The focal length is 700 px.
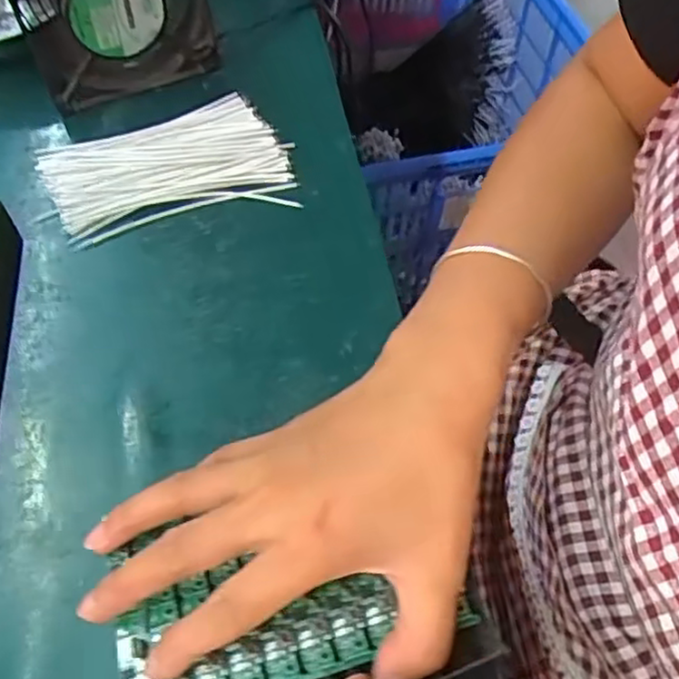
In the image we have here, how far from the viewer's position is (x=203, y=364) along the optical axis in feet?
1.249

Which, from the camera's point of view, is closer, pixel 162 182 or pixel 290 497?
pixel 290 497

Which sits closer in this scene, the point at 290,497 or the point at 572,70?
the point at 290,497

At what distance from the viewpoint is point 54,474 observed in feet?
1.134

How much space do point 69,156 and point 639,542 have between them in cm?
39.4

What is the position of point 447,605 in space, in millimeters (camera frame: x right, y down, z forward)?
(40, 98, 258)

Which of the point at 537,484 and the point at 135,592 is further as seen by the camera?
the point at 537,484

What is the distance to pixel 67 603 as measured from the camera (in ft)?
1.023

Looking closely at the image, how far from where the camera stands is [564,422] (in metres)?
0.382

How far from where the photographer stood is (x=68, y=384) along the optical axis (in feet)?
1.225

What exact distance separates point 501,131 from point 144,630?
1.178m

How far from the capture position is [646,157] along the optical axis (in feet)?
0.905

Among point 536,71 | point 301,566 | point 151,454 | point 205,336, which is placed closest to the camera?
point 301,566

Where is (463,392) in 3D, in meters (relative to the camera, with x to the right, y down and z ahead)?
(0.048, 0.021, 0.272)

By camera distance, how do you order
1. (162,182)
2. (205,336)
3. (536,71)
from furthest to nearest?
(536,71), (162,182), (205,336)

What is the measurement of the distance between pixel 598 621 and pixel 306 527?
167 mm

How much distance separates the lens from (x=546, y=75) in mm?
1162

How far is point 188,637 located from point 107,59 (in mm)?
391

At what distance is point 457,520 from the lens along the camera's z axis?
0.852ft

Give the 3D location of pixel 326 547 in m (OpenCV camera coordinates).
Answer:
(-0.005, 0.075, 0.252)

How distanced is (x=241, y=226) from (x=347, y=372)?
4.78 inches

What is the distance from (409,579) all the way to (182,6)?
0.442 metres

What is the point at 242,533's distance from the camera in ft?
0.876
